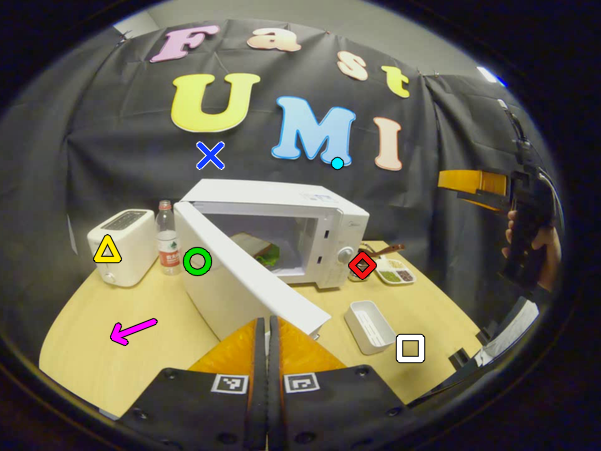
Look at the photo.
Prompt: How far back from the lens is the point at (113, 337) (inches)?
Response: Approximately 8.3in.

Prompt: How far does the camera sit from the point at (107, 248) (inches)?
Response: Approximately 12.0in.

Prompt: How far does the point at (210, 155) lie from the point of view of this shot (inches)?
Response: Approximately 25.4in.

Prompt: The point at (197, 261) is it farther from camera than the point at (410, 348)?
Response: No.

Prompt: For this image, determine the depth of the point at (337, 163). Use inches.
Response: Approximately 32.8in.

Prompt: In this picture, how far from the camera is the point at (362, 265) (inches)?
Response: Approximately 24.5in.

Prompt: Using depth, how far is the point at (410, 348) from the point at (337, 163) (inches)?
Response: Approximately 32.1in.

